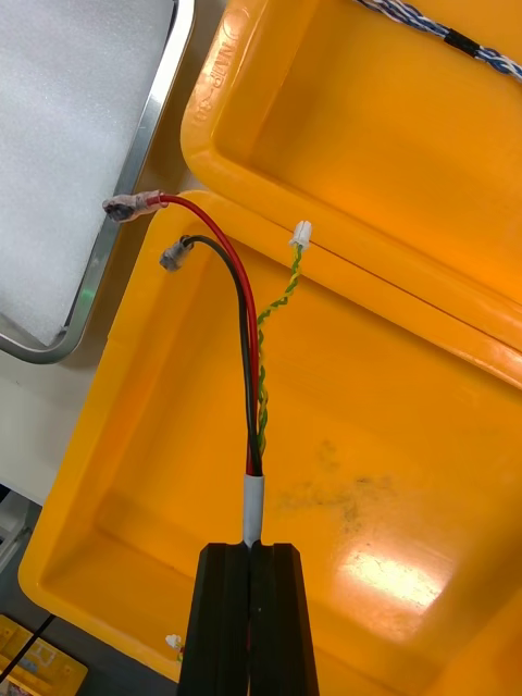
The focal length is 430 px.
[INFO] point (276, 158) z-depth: 0.249 m.
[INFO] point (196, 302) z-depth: 0.284 m.
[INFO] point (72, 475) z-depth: 0.261 m.
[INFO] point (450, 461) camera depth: 0.283 m.
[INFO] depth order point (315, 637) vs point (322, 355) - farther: Point (315, 637).
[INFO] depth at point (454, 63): 0.221 m.
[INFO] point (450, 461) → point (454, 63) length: 0.234 m.
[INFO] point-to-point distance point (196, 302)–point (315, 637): 0.287 m.
